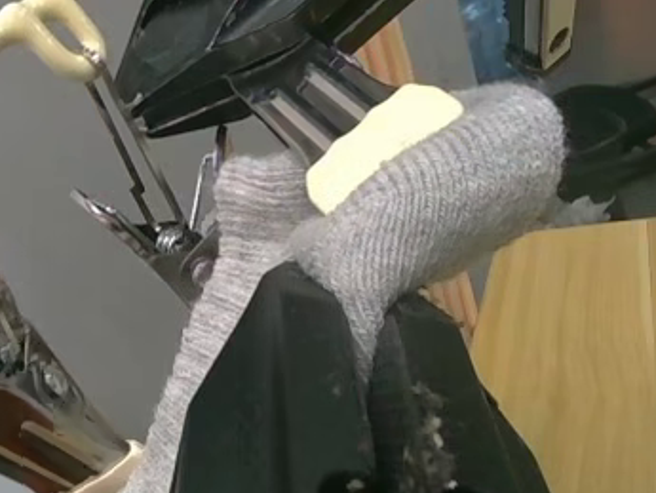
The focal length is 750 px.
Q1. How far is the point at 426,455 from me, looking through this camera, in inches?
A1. roughly 2.6in

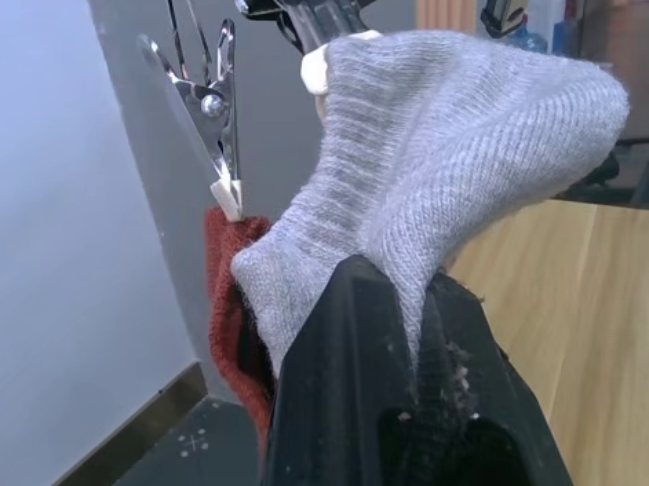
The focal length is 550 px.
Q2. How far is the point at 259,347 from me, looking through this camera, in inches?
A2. roughly 5.0in

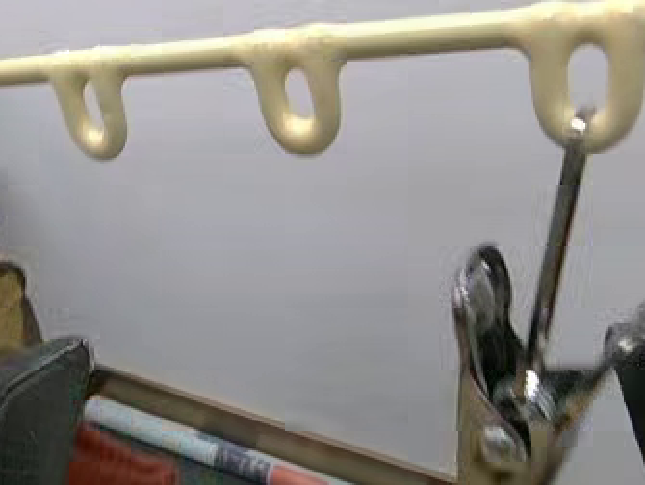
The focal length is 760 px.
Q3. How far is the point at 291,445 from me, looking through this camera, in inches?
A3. roughly 47.0in

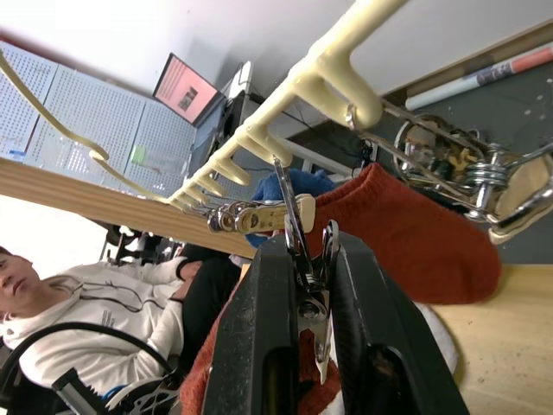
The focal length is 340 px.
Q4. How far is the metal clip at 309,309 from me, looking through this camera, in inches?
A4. roughly 3.6in

